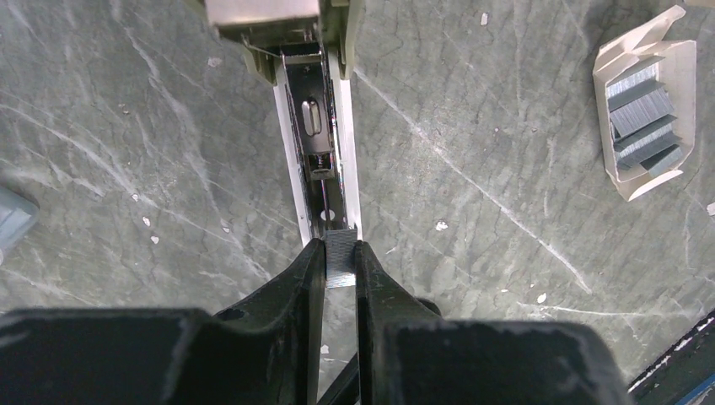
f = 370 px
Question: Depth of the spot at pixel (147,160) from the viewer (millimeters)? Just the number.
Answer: 159

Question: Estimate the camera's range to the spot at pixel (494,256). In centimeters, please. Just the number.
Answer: 21

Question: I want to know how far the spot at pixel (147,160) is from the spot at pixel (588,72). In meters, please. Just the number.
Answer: 0.20

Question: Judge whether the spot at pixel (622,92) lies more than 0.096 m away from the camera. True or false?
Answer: true

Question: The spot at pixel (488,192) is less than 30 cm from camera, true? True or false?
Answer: true

